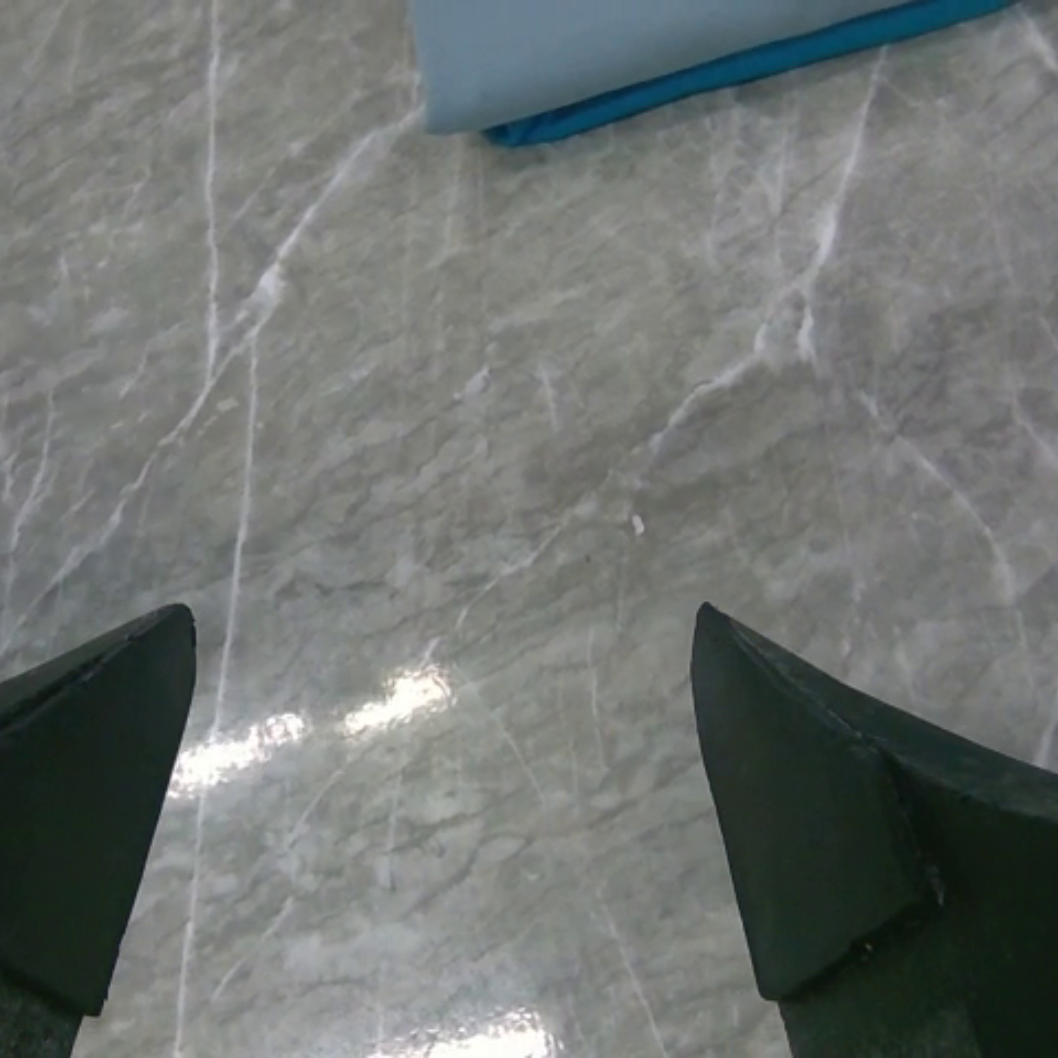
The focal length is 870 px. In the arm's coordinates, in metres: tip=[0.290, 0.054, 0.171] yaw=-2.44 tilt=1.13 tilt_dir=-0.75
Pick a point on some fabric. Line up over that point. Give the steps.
Fabric: at (787, 49)
Going straight down, the gripper lands at: (573, 685)
Gap right in the picture ~ 0.089 m
Gap up in the picture ~ 0.232 m
Picture right, in the arm's axes = (cos(yaw), sin(yaw)) = (cos(-2.44), sin(-2.44)) = (-0.764, -0.645)
Picture up, in the arm's axes = (-sin(yaw), cos(yaw)) = (0.645, -0.764)
Move = gap right * picture right + gap up * picture up = 0.089 * (-0.764, -0.645) + 0.232 * (0.645, -0.764) = (0.082, -0.235) m
Target = tip + move = (0.290, 0.054) + (0.082, -0.235) = (0.372, -0.181) m
Length of the move = sqrt(0.082**2 + (-0.235)**2) = 0.249 m
Lined up already (within 0.02 m)? 0.249 >= 0.02, so no
